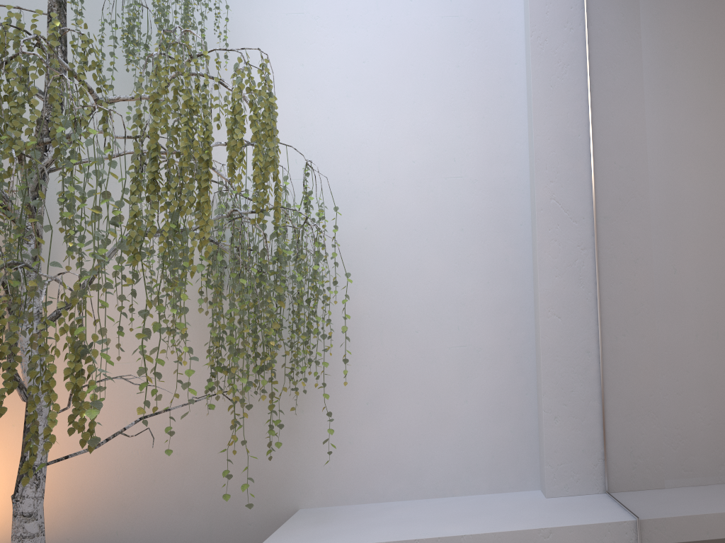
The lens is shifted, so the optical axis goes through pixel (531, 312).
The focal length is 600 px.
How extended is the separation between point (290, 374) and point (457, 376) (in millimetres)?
778

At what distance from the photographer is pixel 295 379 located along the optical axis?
2.90 meters

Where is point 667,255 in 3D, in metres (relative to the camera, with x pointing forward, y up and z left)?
(1.96, 0.18, -0.45)

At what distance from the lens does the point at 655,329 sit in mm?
2088

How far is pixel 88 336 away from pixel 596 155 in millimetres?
2542

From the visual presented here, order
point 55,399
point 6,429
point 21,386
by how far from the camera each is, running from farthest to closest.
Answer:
point 6,429 → point 21,386 → point 55,399

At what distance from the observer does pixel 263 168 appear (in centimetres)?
215

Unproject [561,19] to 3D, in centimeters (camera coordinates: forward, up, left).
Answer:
(303, 149, -13)

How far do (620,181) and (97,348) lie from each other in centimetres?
253

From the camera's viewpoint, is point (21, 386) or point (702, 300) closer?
point (702, 300)

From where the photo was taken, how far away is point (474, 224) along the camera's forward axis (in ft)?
10.1

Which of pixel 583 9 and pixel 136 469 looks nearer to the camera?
pixel 136 469

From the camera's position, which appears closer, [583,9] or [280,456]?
[280,456]

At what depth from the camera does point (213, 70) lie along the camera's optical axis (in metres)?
2.99

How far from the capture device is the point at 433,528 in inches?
93.6

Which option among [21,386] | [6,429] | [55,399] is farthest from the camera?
[6,429]

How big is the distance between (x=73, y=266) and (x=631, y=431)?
8.91 ft

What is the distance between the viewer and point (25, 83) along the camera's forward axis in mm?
1727

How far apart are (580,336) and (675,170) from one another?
119cm

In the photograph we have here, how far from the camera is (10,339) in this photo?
152cm

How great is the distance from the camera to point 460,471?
295 centimetres

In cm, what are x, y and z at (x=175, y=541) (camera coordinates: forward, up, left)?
(277, -107, 163)

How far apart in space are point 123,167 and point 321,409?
153cm
